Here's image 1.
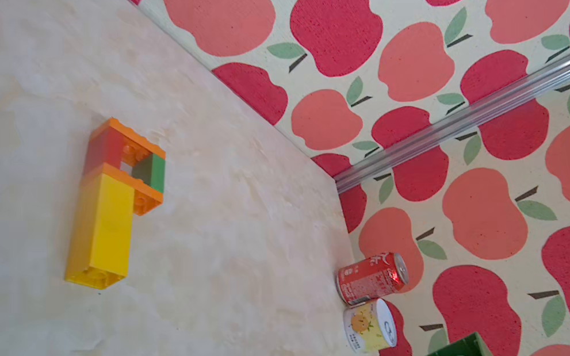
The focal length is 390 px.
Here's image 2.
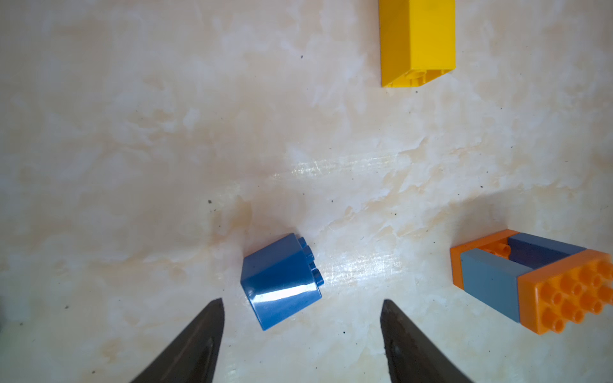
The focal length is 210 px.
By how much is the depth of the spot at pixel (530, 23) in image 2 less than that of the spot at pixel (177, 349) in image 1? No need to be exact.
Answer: 164 mm.
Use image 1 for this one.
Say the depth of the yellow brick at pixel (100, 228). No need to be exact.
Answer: Approx. 289 mm.
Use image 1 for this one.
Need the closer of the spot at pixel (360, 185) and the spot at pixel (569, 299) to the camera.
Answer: The spot at pixel (569, 299).
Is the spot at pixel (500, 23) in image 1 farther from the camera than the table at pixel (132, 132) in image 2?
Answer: Yes.
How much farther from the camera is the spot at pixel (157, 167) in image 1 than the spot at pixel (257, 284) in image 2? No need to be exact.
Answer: 253 mm.
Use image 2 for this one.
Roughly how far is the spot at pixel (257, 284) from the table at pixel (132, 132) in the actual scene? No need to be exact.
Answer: Approx. 113 mm.
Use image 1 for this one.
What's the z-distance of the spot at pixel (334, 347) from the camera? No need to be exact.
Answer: Approx. 597 mm.
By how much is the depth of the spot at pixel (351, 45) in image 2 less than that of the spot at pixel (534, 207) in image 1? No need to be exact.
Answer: 602 mm.
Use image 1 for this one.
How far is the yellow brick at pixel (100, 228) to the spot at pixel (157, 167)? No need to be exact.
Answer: Approx. 96 mm.
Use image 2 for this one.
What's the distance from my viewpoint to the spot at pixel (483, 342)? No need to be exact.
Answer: Approx. 200 mm.
